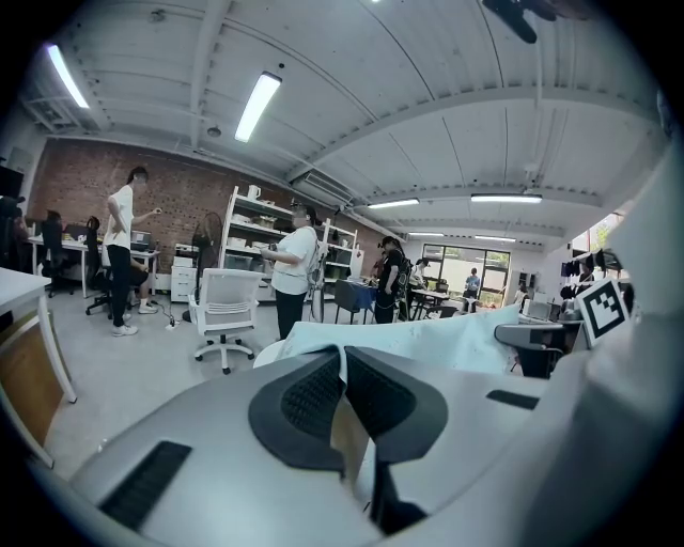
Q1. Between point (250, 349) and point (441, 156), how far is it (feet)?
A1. 11.9

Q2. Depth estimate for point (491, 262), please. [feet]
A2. 13.9

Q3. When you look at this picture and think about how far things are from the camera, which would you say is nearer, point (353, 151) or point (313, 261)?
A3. point (313, 261)

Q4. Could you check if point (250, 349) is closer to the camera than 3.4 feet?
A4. No

